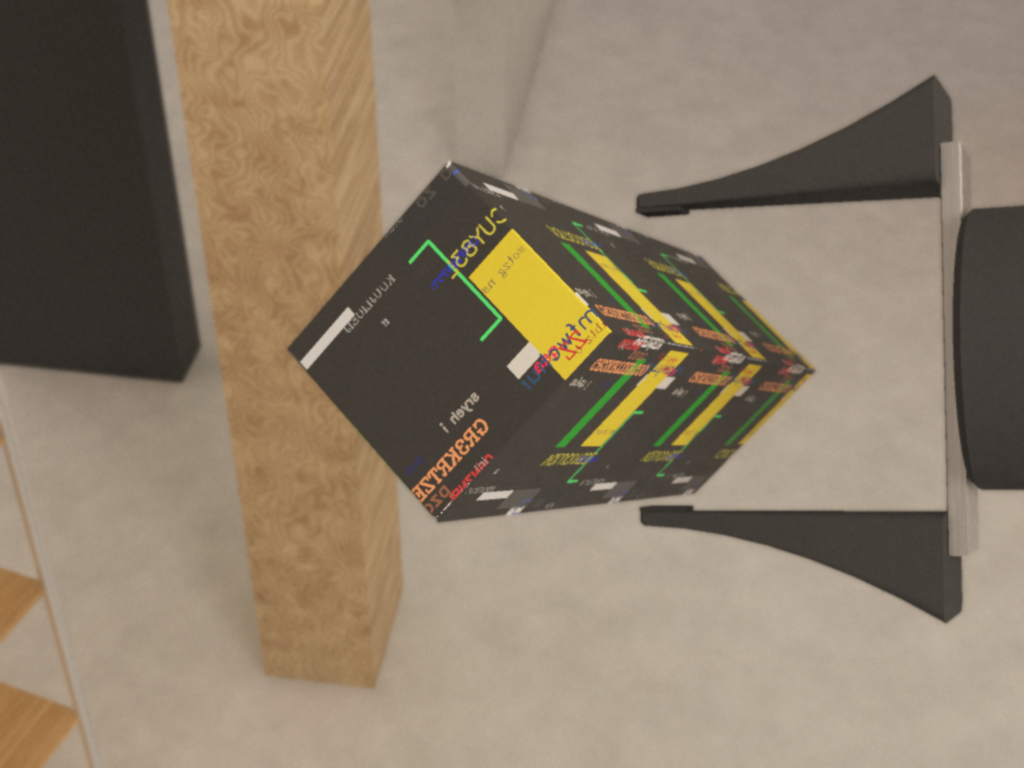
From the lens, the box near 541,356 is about 37.8 centimeters away.
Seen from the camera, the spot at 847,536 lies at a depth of 44.5 centimeters.
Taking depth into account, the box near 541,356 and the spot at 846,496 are 168.5 centimeters apart.
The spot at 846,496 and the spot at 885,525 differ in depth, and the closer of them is the spot at 885,525.
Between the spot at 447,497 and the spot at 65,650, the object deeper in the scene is the spot at 65,650.
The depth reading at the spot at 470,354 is 38.5 centimeters.
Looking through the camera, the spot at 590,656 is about 179.9 centimeters away.
